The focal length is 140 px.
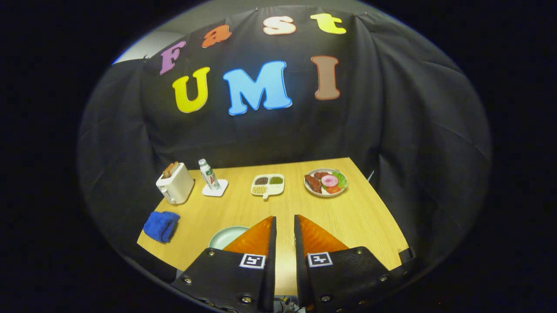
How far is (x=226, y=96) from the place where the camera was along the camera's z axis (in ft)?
2.175

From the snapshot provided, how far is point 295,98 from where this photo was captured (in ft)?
2.167

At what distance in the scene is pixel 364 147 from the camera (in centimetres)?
77.8

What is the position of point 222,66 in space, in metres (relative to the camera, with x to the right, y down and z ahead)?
(-0.333, -0.607, 0.562)

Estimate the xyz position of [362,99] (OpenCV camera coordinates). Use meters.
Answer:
(0.445, -0.400, 0.627)

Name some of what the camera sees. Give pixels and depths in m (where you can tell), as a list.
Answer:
- cream toaster (175, 183): 0.550 m
- small bottle (208, 175): 0.615 m
- blue cloth (161, 226)
- pale green plate (226, 237): 0.408 m

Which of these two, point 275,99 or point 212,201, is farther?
point 275,99

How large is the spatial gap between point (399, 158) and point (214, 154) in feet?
3.710

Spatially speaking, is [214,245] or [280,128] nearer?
[214,245]

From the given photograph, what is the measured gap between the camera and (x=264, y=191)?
0.632 metres

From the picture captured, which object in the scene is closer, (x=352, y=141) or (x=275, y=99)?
(x=275, y=99)

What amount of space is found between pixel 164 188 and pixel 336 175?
85.5cm

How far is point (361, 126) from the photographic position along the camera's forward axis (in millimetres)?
713

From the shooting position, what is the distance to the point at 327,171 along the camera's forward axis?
71.5cm

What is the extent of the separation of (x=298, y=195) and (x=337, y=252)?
1.839ft

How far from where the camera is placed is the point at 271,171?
819 millimetres

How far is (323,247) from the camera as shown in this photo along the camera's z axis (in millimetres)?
77

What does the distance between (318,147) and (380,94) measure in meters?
0.551
